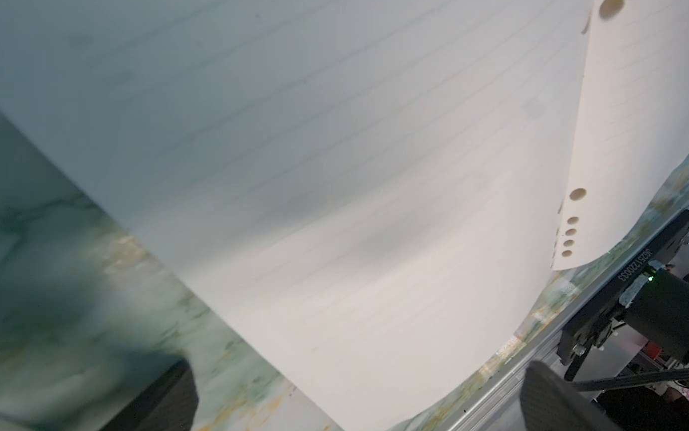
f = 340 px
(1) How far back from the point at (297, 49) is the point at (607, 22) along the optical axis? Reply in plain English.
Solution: Roughly 4.3 centimeters.
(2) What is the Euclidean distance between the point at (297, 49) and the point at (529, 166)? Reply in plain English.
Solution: It comes to 10.4 centimeters.
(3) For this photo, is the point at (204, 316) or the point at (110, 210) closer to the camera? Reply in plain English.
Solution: The point at (110, 210), by the look of it.
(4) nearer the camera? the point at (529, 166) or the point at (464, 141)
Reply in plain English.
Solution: The point at (464, 141) is nearer the lens.
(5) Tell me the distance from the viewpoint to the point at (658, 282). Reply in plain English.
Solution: The depth is 31.8 centimeters.
